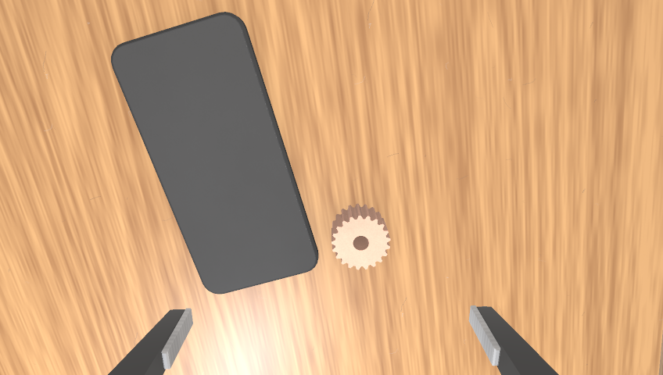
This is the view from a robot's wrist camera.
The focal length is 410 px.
The gear is located 12.8 cm from the end effector's fingertips.
The lateral correction needed for the spot at [222, 241] is to the left.
Measured left/right from the fingertips, the phone sits 6.4 cm left.
To be in line with the spot at [306, 117], the fingertips should slide 1.4 cm left.
The spot at [286, 33] lies roughly 16.4 cm from the fingertips.
